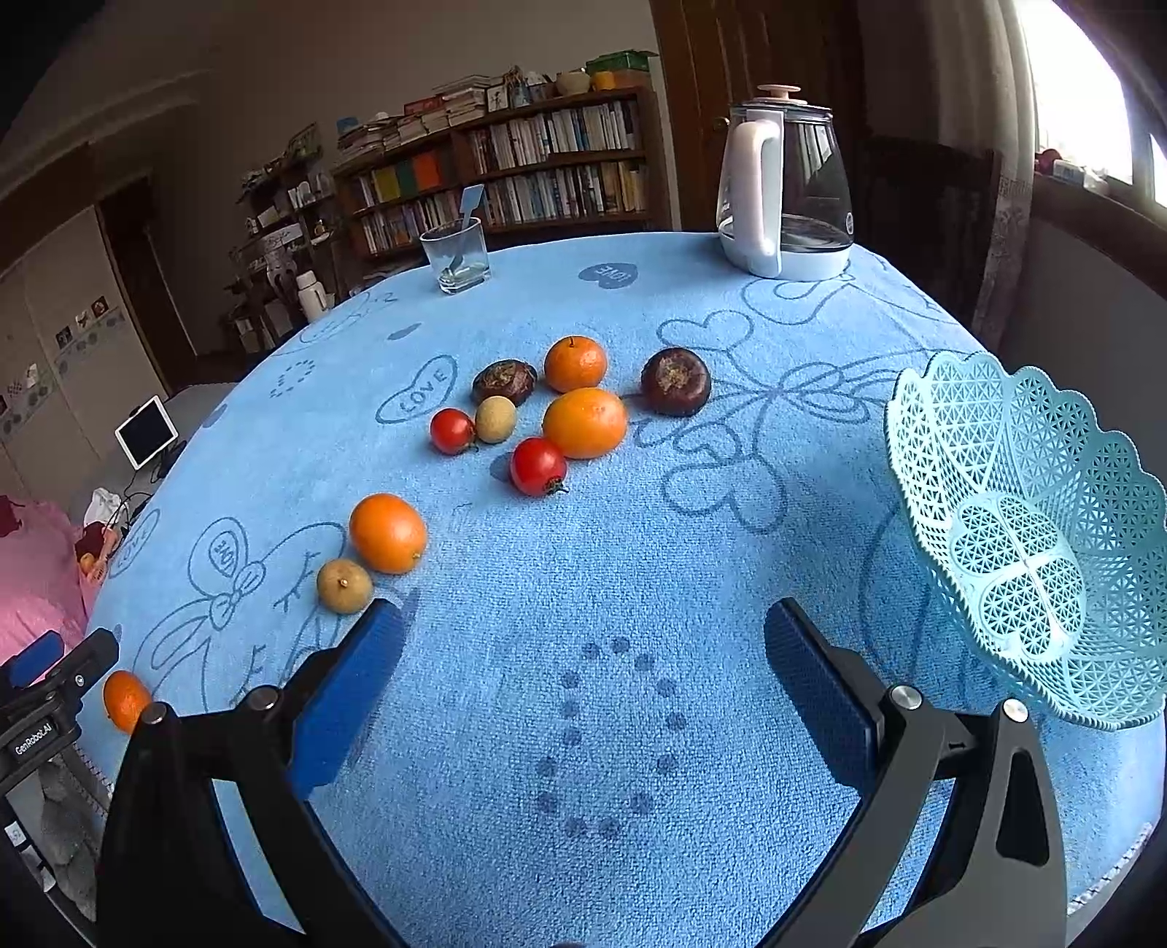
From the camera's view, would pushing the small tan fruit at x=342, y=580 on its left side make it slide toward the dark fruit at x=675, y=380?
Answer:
Yes
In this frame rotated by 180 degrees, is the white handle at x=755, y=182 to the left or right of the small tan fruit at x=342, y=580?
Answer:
Left
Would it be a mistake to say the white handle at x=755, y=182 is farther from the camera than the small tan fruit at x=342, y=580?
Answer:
No
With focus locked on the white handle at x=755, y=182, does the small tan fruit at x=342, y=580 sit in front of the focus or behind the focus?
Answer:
In front of the focus
